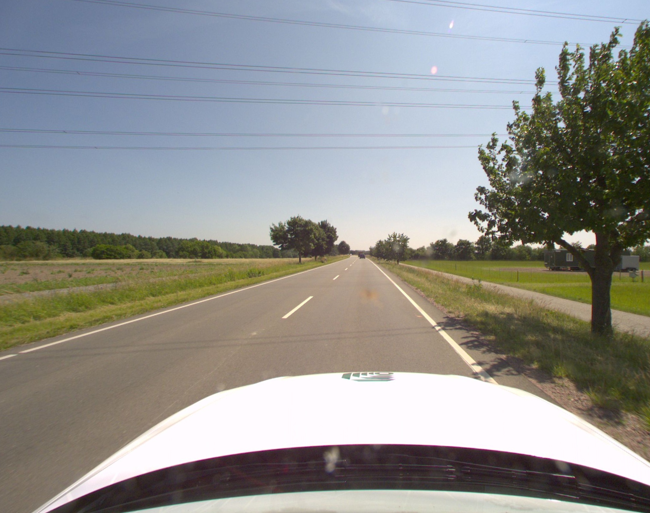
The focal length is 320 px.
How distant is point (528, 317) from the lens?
7025 mm

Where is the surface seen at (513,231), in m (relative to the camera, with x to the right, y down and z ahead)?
(4.42, -0.57, 6.90)

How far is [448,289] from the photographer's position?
13.2 m

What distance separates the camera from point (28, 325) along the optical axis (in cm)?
780

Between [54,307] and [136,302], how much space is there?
240 cm

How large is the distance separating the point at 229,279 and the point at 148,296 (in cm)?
714

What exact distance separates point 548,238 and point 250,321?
7155 millimetres

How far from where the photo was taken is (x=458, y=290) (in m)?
12.4

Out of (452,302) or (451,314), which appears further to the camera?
(452,302)

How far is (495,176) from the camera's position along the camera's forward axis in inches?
316

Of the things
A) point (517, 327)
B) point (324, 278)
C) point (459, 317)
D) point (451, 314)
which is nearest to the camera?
point (517, 327)

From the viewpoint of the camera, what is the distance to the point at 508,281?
2691 centimetres

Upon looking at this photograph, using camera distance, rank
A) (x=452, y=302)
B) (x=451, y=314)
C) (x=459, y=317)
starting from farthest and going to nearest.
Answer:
(x=452, y=302), (x=451, y=314), (x=459, y=317)

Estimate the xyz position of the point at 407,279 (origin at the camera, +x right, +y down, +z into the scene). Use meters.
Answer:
(4.90, 1.33, 18.02)

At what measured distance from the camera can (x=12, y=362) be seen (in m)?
5.35

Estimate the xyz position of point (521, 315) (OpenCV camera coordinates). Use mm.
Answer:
(4852, 1437, 7265)

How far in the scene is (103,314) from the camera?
932 centimetres

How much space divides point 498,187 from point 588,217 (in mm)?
2586

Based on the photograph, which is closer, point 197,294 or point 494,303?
point 494,303

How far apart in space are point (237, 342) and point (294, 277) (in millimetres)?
16516

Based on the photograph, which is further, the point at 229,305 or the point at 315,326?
the point at 229,305

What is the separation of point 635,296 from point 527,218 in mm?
16641

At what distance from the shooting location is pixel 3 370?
4.99 meters
